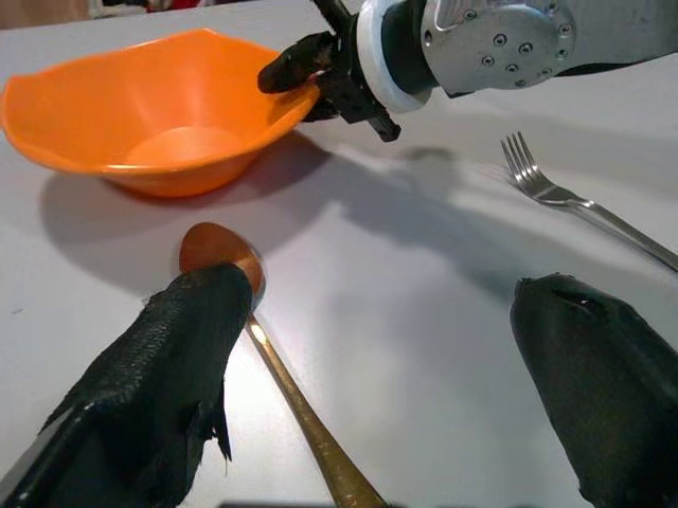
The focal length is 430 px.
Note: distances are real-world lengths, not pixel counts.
Can you measure pixel (162, 89) to pixel (130, 287)? Tell me briefly.
Around 0.182 meters, point to point.
what depth is pixel (130, 287) at
Tell me briefly.
0.223 meters.
How far is pixel (477, 55) to pixel (129, 290)? Tell me briefly.
0.207 meters
the depth at pixel (60, 103)? Tell me briefly.
Around 0.279 meters.
I'd like to know how much farther pixel (162, 89) is than pixel (488, 36) from where the camera is. Tell me briefly.
About 0.143 meters.
Please report the distance between the lens and pixel (129, 290). Answer in a sentence.
The camera is 0.222 meters from pixel (129, 290).
Estimate the distance from the camera to pixel (563, 436). Answer in a sentence.
I'd say 0.082 meters.
What distance is pixel (477, 55) from the camera at? Tell me briefly.
Looks like 0.195 meters.
